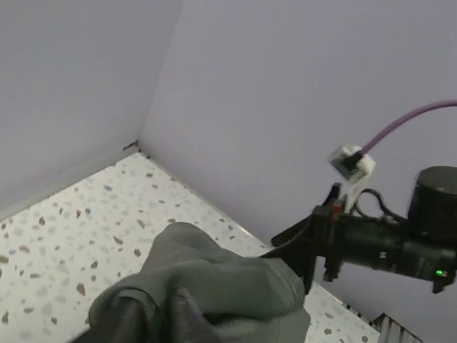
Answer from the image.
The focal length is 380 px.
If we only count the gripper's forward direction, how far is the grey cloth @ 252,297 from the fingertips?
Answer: 0.7 cm
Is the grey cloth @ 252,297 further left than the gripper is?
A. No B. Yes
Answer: A
